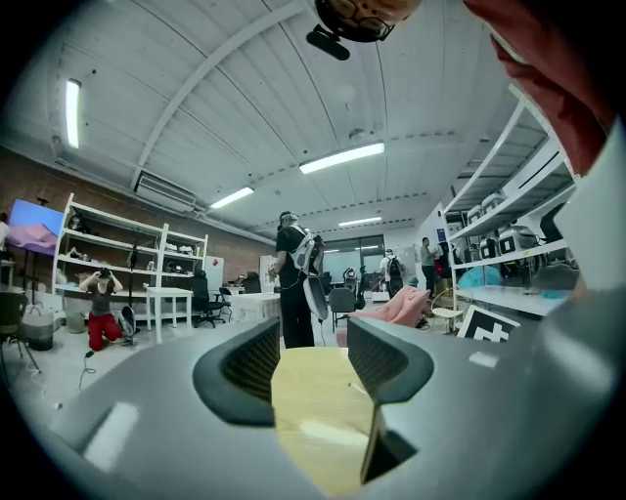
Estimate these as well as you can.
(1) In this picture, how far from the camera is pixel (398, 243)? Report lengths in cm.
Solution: 474.0
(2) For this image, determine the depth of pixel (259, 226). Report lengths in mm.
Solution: 5049
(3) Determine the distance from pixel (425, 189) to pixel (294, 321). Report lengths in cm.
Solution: 405.3
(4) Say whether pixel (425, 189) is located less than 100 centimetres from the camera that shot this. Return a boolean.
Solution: False
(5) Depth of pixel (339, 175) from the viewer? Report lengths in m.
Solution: 2.680
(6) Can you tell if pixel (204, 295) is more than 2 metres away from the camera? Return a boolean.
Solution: True
